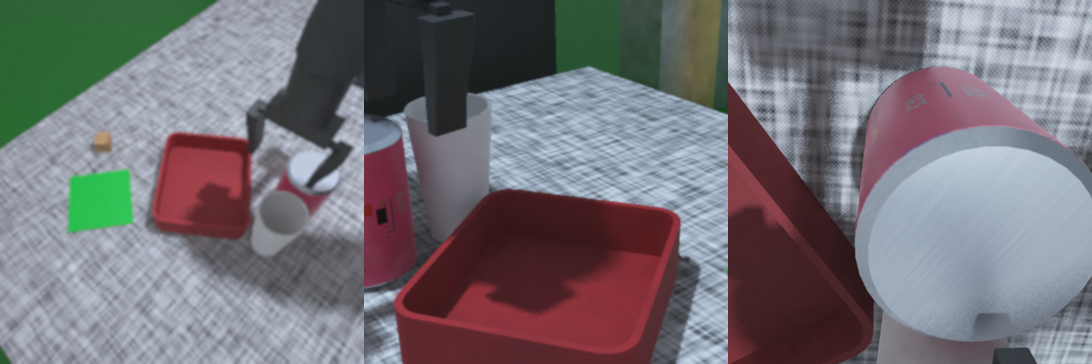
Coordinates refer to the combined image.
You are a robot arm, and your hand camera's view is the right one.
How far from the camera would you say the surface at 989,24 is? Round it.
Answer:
0.20 m
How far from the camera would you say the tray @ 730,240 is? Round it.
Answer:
0.23 m
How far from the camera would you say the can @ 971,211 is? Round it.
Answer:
0.11 m
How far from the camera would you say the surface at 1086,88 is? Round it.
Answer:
0.21 m
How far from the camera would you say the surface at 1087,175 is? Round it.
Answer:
0.11 m
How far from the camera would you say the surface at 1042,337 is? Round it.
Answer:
0.28 m
